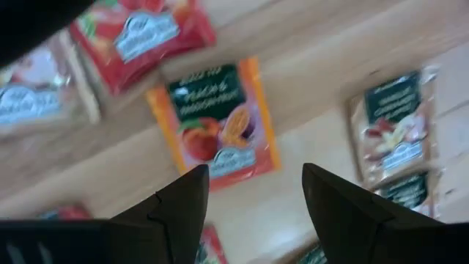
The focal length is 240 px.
Aligning the claw with the red strawberry sachet at (x=130, y=32) in the tool frame takes 6.5 cm left and 6.3 cm up.
In camera coordinates, the red strawberry sachet at (x=130, y=32) has a depth of 12.3 cm.
